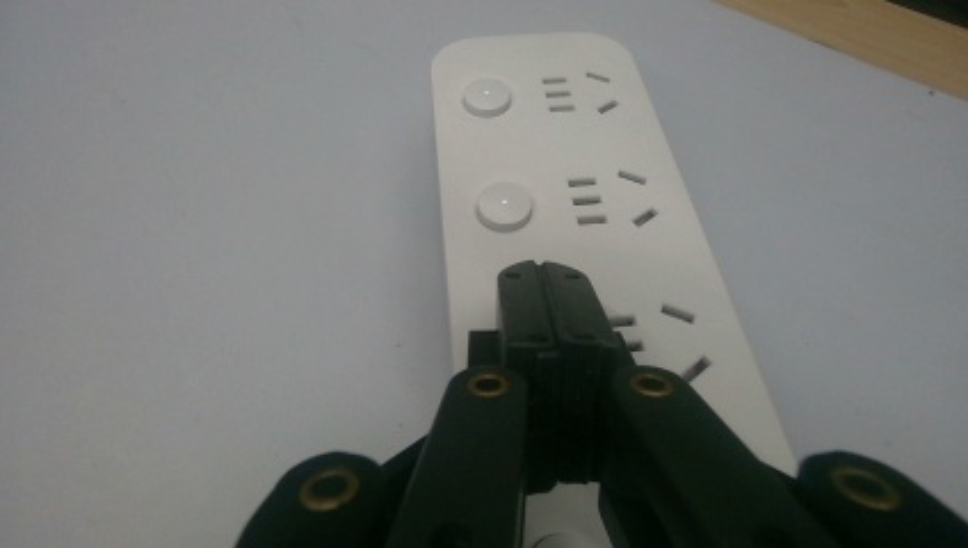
I'm curious how wide the round button at (x=485, y=94) is.
13 mm
